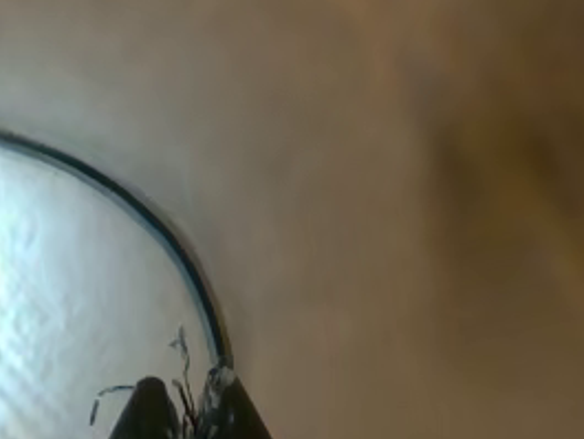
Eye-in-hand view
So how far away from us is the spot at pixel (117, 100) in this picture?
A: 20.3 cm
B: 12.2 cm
A

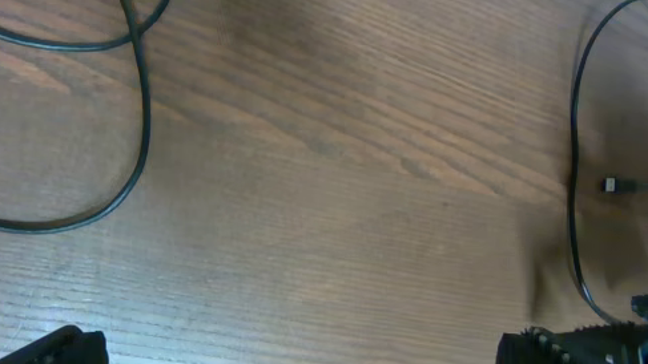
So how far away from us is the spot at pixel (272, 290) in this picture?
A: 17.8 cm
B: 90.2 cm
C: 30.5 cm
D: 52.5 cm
C

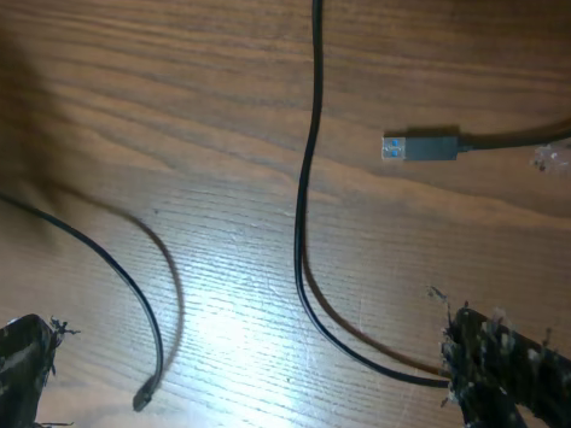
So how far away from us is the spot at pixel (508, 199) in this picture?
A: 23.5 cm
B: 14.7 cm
A

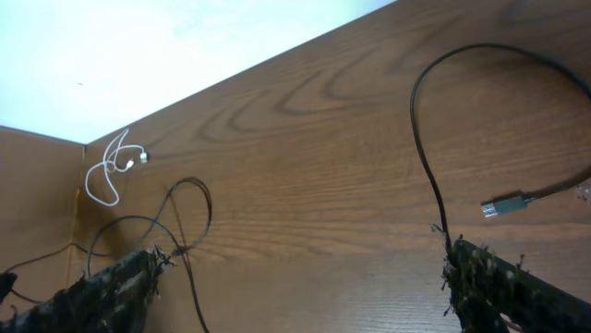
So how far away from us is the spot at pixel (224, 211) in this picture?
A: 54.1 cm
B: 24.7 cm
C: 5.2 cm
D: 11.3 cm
A

